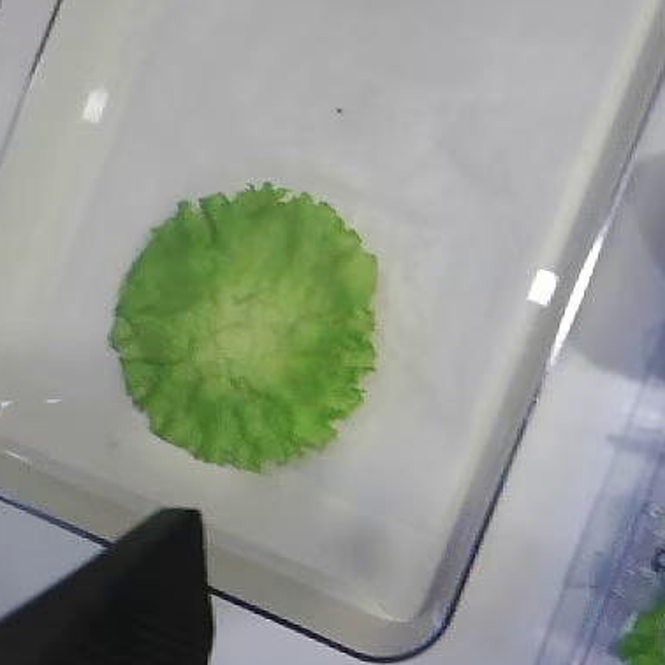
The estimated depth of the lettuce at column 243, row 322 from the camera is 35.1 cm.
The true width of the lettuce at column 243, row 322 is 11.2 cm.
